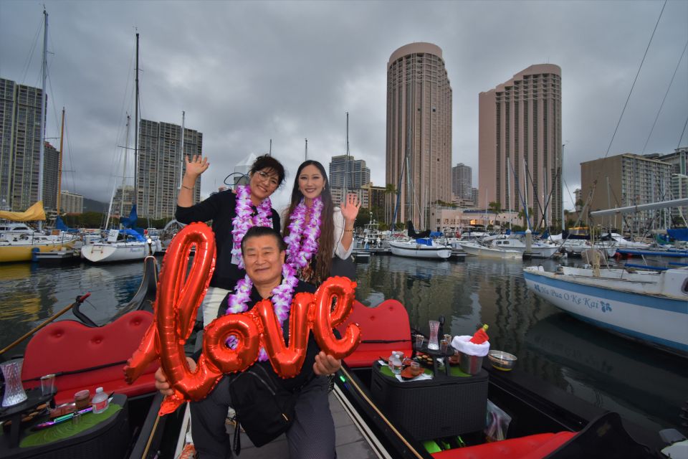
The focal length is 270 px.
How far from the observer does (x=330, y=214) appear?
2703 millimetres

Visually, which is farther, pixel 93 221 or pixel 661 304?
pixel 93 221

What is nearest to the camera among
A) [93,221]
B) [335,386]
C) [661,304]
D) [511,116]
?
[335,386]

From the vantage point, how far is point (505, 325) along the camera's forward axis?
28.6 ft

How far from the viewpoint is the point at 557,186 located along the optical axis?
74.2 metres

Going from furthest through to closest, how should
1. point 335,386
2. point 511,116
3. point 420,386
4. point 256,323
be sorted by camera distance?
point 511,116, point 335,386, point 420,386, point 256,323

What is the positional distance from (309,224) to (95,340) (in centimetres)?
270

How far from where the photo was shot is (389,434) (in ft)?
7.13

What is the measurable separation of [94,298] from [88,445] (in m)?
12.7

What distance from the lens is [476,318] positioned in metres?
9.41

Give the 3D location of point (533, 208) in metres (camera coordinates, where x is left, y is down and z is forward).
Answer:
(-51.49, -5.74, 73.50)

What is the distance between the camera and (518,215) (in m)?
75.6

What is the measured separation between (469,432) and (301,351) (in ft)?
7.57

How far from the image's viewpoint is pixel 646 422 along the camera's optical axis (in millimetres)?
4324

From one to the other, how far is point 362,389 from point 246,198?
2.22 metres

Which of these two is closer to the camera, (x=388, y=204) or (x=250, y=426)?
(x=250, y=426)

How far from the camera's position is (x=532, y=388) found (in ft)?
8.73

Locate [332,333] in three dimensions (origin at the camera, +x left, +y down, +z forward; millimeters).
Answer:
(67, 630, 1636)

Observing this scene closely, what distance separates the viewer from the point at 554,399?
2504 mm

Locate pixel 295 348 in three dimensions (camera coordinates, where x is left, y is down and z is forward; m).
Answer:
(0.28, 0.69, 1.57)

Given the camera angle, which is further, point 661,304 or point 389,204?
point 389,204

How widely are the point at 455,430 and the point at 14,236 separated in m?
30.8

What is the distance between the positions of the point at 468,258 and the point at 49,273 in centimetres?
3307
